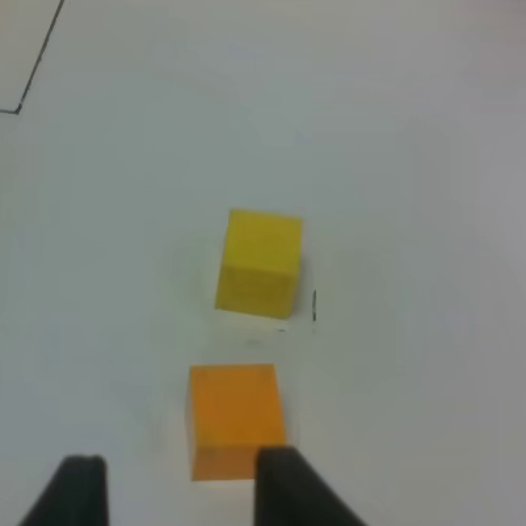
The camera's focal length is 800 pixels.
Question: Check which is nearer my gripper tips — the orange cube at pixel [236, 419] or the yellow cube at pixel [260, 261]. Answer in a sentence.
Answer: The jaws are nearer to one of the orange cube at pixel [236, 419] and the yellow cube at pixel [260, 261], namely the orange cube.

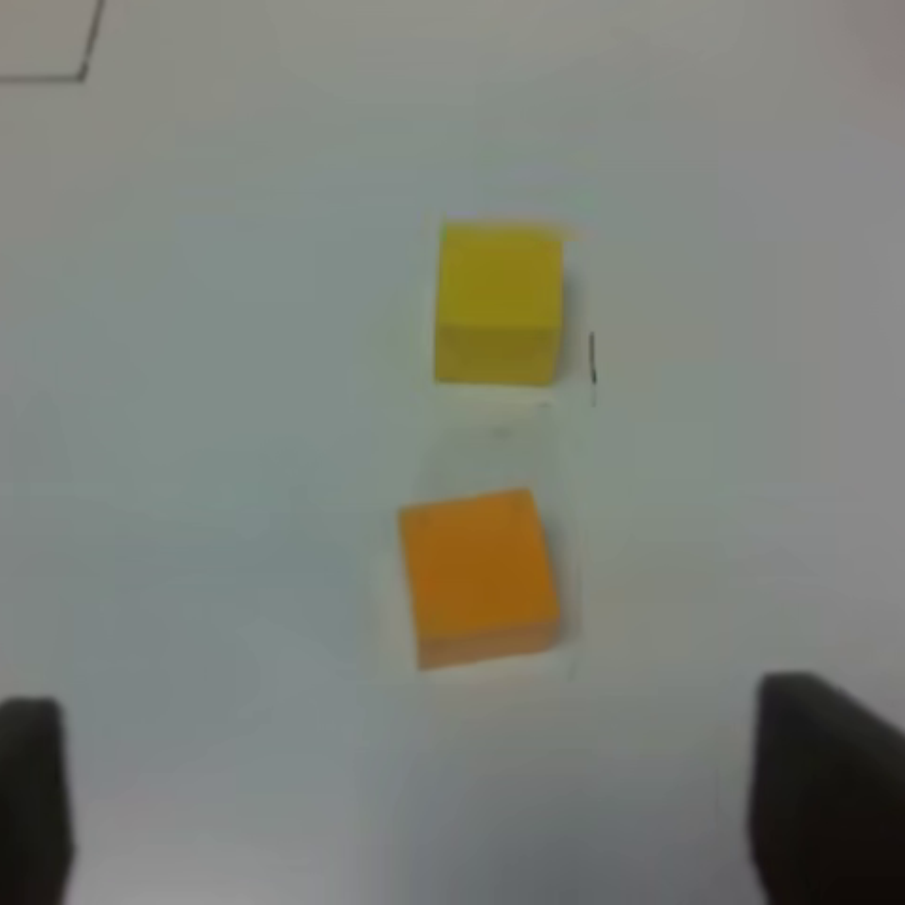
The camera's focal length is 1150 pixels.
Question: Check which is nearer my gripper tips — the orange cube at pixel [479, 575] or the yellow cube at pixel [502, 304]. Answer in a sentence.
Answer: The jaws are nearer to one of the orange cube at pixel [479, 575] and the yellow cube at pixel [502, 304], namely the orange cube.

